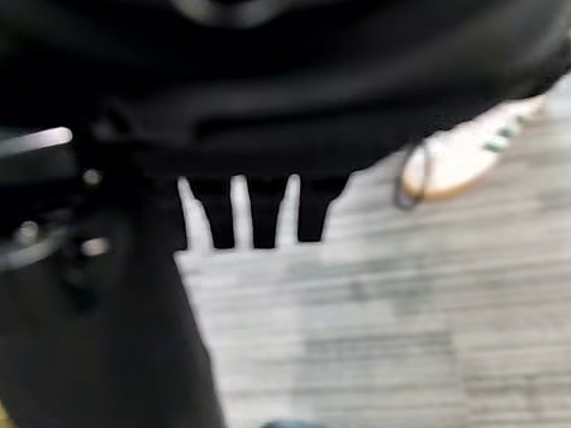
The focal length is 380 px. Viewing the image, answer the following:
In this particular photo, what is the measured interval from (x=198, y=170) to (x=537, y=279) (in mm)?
582

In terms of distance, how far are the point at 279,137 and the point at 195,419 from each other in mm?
70

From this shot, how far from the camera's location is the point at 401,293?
1.822 feet

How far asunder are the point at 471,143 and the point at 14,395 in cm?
65.2

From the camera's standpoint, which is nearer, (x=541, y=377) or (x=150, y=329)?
(x=150, y=329)

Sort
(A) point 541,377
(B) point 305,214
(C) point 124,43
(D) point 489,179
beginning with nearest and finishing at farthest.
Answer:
(C) point 124,43, (B) point 305,214, (A) point 541,377, (D) point 489,179

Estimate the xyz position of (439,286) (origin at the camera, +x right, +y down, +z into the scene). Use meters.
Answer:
(0.216, 0.104, 0.547)

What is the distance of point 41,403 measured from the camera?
0.208 ft

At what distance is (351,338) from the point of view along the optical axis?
1.797 ft

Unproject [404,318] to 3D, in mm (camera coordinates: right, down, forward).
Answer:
(167, 149, 542)

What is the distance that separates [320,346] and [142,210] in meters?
0.529

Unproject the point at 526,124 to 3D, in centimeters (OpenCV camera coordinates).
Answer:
(35.3, -13.0, 60.4)

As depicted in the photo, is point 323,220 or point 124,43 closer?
point 124,43

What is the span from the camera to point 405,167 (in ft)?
2.042

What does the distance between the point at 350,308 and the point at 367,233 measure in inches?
4.71

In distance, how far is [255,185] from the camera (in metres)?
0.099

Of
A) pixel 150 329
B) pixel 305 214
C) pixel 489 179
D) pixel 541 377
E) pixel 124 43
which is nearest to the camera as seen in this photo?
pixel 124 43

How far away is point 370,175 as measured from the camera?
0.634m

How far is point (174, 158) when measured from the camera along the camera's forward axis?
6.5cm

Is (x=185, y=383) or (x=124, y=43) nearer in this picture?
(x=124, y=43)

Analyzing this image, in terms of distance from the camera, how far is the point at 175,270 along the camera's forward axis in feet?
0.257

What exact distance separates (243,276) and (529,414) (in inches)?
16.79

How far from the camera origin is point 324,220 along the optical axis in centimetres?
12.2
